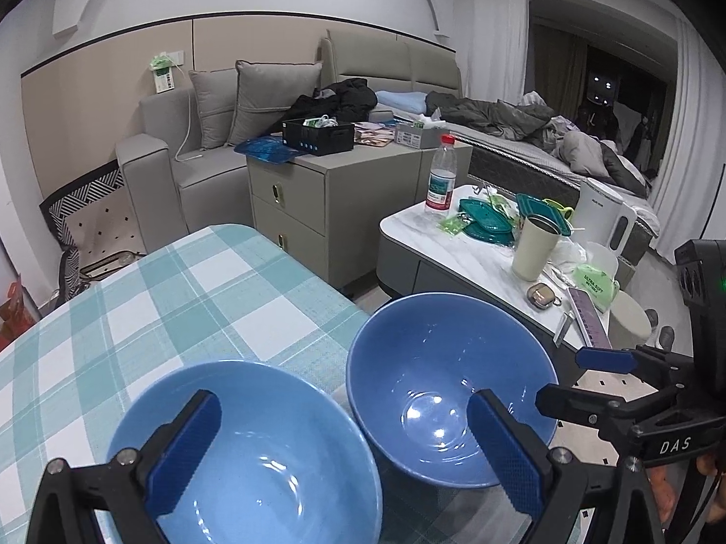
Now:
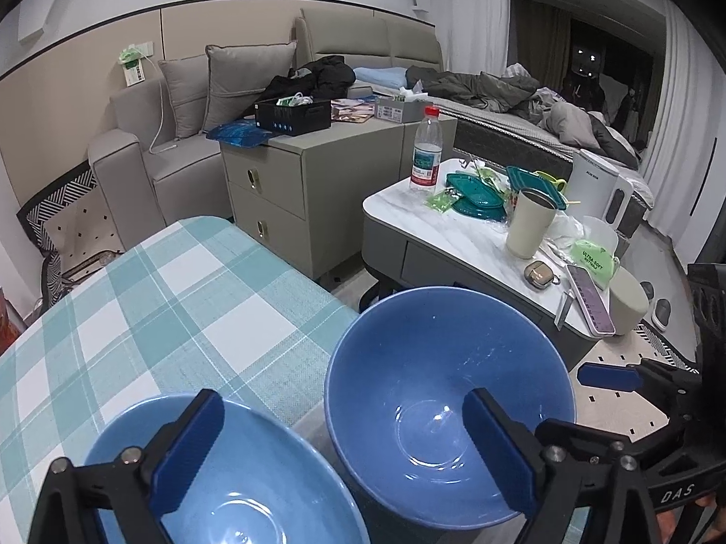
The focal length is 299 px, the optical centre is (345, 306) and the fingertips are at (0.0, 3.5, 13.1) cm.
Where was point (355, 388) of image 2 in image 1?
[370, 376]
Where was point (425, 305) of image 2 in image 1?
[432, 308]
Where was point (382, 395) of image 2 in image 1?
[393, 385]
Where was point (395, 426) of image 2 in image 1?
[404, 412]
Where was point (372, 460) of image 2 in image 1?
[386, 437]
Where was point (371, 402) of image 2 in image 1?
[383, 390]
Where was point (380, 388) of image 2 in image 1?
[391, 378]
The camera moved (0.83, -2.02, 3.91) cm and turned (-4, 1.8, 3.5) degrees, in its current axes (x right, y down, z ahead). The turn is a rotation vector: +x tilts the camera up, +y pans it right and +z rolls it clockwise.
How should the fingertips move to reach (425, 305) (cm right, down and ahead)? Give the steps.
Match in image 1: (432, 308)
Lens distortion: small
Without the rotation = (432, 308) rotated by (4, -1.8, -3.5) degrees = (421, 282)
Parallax in y = 282 − 305 = -23 px
Pixels from centre = 282 − 306 = -24 px
Depth = (focal length × move down − pixels from centre × move ahead) ÷ parallax = (299 × (-2.02) − (-24) × 3.91) ÷ (-23) = (-603.98 − (-93.84)) ÷ (-23) = -510.14 ÷ (-23) = 22.2 cm
Right of the camera ≈ 6.1 cm
Down from the camera ≈ -0.1 cm
From the fingertips = (right, down, depth) − fingertips = (6.1, -0.1, 22.2) − (0.0, 3.5, 13.1) = (6.1, -3.6, 9.1) cm
Between the fingers? no
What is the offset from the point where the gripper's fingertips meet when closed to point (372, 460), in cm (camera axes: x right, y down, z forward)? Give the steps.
Match in image 1: (386, 437)
Lens distortion: too large to triangulate
Depth ≈ 15.9 cm
Right of the camera ≈ 1.6 cm
Down from the camera ≈ 9.1 cm
From the fingertips = (right, down, depth) − fingertips = (1.6, 9.1, 15.9) − (0.0, 3.5, 13.1) = (1.6, 5.6, 2.8) cm
Between the fingers? no
